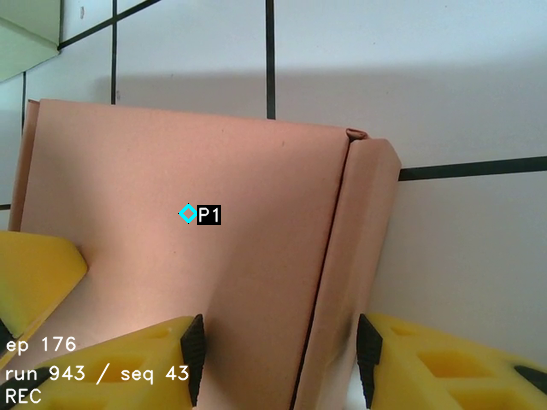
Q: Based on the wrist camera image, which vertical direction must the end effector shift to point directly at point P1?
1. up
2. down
1.
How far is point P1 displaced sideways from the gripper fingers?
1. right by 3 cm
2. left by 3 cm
2.
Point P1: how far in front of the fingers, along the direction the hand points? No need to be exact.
2 cm
